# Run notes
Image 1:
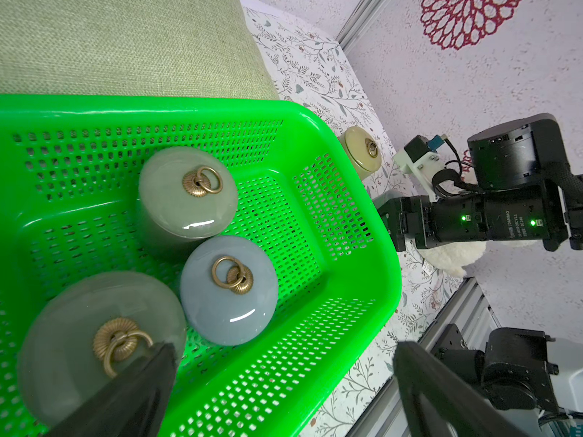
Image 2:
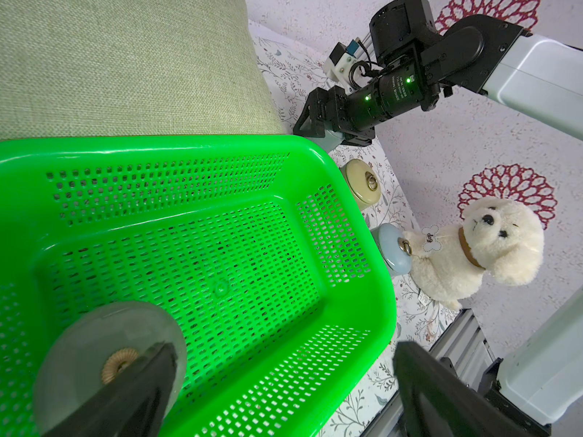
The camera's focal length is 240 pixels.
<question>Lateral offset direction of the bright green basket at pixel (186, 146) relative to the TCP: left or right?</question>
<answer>left</answer>
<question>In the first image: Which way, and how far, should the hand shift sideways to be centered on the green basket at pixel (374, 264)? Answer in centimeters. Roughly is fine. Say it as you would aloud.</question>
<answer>eleven centimetres to the right</answer>
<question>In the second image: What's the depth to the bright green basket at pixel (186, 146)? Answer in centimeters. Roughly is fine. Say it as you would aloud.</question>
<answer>twenty-three centimetres</answer>
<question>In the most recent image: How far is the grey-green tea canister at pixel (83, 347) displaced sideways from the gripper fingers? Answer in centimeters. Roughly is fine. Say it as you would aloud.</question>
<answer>twelve centimetres to the left</answer>
